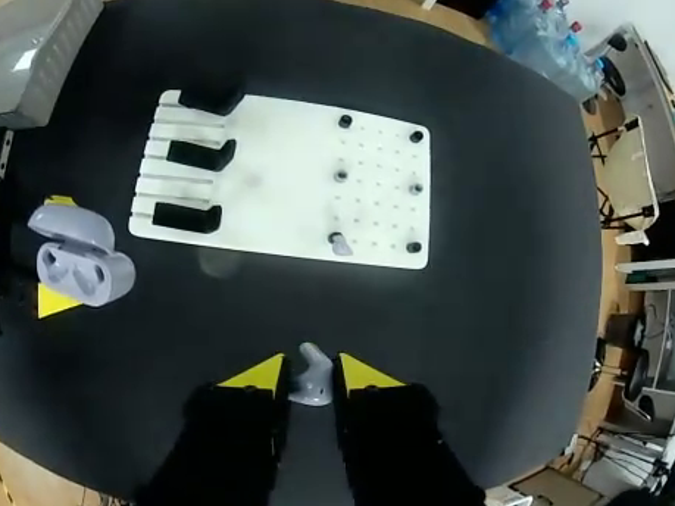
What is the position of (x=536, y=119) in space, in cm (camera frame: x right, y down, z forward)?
(30.9, -20.2, 37.6)

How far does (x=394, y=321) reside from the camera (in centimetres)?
30.4

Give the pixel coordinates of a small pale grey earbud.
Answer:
(313, 361)

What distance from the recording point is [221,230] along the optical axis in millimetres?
268

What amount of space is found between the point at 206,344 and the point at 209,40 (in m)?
0.337

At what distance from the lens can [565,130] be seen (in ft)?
1.298

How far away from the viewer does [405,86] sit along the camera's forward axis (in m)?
0.325

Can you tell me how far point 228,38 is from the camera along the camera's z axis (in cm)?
28.4

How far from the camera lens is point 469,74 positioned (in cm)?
35.1

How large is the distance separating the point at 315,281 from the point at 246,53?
264 millimetres

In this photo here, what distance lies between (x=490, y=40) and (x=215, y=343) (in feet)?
6.525

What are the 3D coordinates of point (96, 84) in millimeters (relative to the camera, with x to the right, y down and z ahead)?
(-285, -200, 245)

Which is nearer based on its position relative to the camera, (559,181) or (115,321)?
(115,321)

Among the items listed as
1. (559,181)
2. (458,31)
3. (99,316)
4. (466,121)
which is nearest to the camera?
(99,316)

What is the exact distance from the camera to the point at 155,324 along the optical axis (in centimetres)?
25.3

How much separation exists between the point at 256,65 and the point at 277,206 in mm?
167

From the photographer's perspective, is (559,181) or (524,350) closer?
(524,350)

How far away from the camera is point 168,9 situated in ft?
0.880
